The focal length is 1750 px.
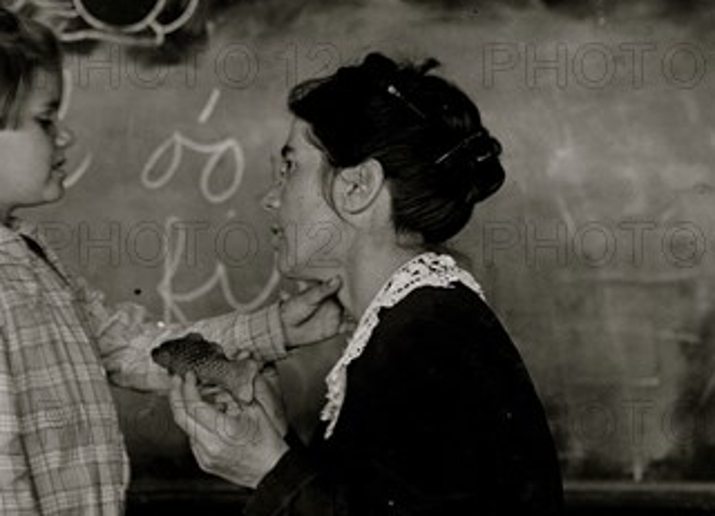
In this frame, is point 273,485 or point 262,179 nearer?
point 273,485

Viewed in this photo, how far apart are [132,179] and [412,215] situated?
4.69 ft

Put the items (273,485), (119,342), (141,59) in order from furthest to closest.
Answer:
(141,59) → (119,342) → (273,485)

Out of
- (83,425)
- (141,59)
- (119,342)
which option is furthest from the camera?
(141,59)

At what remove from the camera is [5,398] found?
8.03 feet

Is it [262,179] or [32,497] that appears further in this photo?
[262,179]

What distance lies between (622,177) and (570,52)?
1.00 ft

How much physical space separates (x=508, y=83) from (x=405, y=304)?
161 centimetres

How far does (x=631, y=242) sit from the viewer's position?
400cm

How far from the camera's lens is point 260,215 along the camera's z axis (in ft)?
13.0

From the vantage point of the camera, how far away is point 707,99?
4027 mm

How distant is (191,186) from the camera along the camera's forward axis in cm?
393

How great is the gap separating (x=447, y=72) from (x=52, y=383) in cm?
162

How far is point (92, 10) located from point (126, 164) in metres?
0.35

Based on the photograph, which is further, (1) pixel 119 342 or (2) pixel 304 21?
(2) pixel 304 21

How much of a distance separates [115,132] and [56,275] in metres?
1.12

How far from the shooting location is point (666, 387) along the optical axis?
399 cm

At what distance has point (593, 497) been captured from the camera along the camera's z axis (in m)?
3.95

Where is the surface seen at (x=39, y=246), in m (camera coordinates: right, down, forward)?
(-0.53, -0.02, 2.90)

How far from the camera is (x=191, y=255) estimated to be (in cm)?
393

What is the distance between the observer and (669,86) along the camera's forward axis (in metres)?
4.03

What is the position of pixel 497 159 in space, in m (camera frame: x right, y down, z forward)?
(0.21, -0.15, 2.67)

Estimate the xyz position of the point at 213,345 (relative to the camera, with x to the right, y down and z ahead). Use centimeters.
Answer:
(-23, 14, 280)
